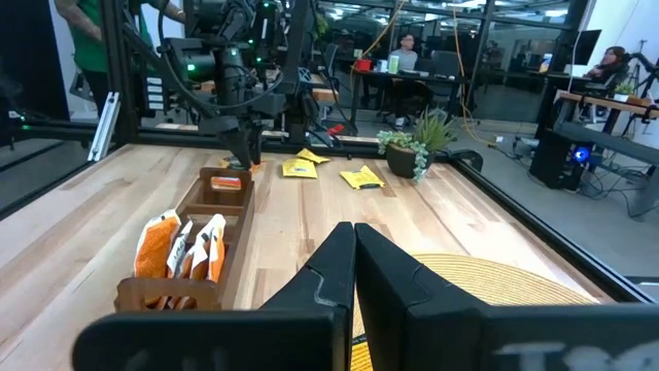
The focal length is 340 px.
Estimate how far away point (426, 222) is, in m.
0.514
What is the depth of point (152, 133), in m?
0.756
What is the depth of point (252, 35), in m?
0.583
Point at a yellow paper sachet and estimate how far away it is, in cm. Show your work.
Position in the image: (299, 168)
Endpoints: (282, 167), (314, 168)
Size in the image = sqrt((314 - 282)^2 + (168 - 167)^2) = 32 px
Actual size ≈ 6.2 cm
Depth = focal length * actual size / size in the image = 340 * 6.2 / 32 = 65.9 cm
